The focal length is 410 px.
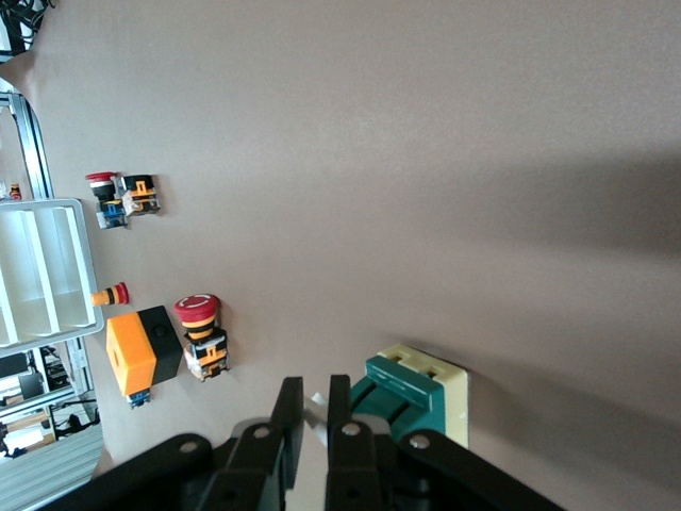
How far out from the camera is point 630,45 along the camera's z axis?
120 mm

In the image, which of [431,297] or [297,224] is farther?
[297,224]

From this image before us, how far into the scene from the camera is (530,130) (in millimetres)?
146

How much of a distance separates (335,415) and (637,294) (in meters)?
0.10

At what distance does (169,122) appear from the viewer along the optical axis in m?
0.39

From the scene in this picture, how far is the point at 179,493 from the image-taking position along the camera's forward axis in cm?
10.3

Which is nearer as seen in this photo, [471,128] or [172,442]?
[172,442]

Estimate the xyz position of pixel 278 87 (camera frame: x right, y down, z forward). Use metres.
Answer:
(-0.040, -0.105, 0.254)

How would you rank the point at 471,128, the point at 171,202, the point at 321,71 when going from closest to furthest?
the point at 471,128 < the point at 321,71 < the point at 171,202

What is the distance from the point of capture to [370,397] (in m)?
0.19

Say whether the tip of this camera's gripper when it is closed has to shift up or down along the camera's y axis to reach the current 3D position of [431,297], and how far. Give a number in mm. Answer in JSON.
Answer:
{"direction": "up", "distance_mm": 41}

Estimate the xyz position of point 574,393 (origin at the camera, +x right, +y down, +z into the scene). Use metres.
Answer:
(0.086, 0.051, 0.152)

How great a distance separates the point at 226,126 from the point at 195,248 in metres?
0.14

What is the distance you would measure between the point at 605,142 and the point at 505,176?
0.04 m

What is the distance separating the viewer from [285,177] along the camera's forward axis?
0.870ft

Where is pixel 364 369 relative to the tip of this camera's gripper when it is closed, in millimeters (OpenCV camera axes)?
(23, 7, 79)

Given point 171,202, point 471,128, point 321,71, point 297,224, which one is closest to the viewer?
point 471,128

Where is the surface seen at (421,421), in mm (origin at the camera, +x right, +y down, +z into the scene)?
(32, 67, 169)

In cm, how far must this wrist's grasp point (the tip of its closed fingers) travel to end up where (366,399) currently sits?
3.2

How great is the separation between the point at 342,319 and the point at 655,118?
178mm

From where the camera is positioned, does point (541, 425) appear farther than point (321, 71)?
No

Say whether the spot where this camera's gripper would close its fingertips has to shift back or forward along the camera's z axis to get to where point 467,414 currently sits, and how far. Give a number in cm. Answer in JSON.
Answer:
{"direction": "forward", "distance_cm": 2.2}

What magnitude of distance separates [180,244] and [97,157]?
1.076 feet

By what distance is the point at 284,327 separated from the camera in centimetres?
30.2

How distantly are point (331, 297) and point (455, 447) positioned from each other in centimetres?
15.2

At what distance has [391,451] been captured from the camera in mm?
115

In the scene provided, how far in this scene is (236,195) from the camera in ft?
1.05
